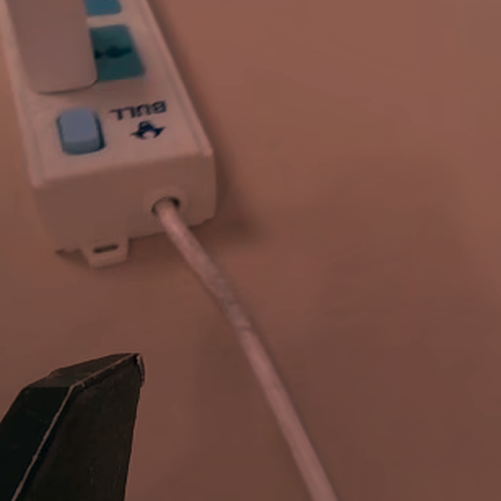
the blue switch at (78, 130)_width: 13mm.
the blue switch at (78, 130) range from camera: 198mm.
